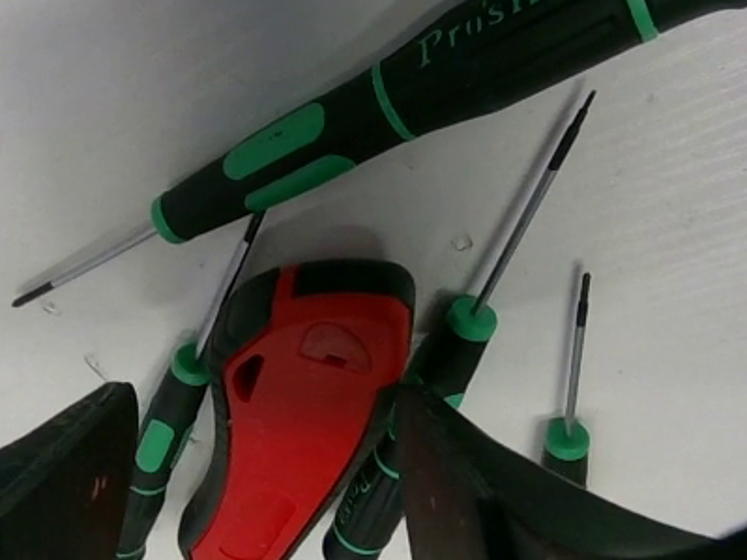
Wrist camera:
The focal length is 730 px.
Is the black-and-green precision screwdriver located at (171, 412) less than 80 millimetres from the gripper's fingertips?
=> Yes
